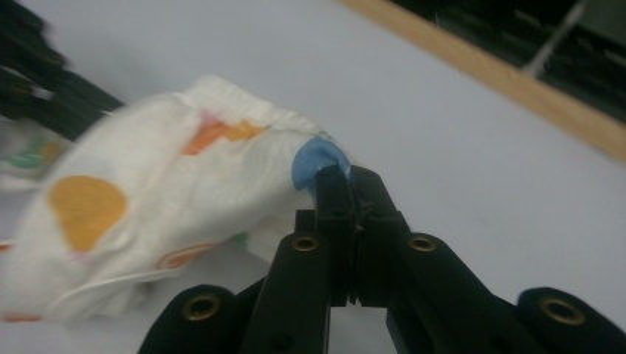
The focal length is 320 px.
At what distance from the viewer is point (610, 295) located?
0.671 feet

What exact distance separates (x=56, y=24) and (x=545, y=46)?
1.745 m

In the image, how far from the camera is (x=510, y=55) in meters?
1.550

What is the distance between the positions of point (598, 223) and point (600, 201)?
0.024m

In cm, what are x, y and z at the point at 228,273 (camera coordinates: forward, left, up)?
(18.7, 4.9, -5.7)

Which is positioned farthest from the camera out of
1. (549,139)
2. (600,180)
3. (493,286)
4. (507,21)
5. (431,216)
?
(507,21)

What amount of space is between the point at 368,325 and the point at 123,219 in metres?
0.135

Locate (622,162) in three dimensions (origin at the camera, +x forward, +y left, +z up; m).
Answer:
(0.311, -0.302, 0.013)

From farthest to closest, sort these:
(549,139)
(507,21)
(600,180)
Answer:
(507,21)
(549,139)
(600,180)

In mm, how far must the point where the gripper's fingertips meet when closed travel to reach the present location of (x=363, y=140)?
156

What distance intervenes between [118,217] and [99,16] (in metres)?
0.307

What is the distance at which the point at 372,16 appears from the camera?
1.395 ft

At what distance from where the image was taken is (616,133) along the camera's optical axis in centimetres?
33.7

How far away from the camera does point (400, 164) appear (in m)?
0.250

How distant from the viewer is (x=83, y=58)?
11.20 inches

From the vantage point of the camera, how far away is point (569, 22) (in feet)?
4.311

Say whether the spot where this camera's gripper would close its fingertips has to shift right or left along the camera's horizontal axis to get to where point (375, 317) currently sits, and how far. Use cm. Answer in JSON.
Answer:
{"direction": "right", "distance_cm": 2.7}

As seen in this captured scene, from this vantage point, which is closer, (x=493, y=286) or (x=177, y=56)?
(x=493, y=286)

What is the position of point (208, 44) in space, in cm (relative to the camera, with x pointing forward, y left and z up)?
(31.5, 10.2, 13.0)

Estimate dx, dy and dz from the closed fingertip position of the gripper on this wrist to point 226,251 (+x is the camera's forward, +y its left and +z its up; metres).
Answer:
(0.083, 0.061, -0.039)

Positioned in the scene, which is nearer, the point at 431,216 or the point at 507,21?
the point at 431,216

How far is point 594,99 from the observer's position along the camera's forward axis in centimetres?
141.9

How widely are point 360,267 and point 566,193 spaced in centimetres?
25.8

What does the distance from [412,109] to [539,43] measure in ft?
5.990

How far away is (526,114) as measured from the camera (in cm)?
30.6

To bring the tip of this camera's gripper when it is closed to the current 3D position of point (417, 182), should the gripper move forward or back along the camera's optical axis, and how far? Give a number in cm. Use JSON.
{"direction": "forward", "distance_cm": 12.9}

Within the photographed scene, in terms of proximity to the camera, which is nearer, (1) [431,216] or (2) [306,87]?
(1) [431,216]
